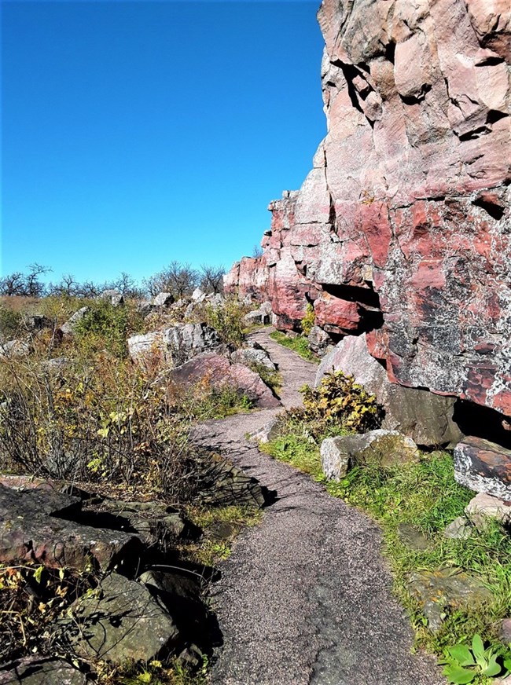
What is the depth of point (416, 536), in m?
4.152
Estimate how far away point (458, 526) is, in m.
3.903
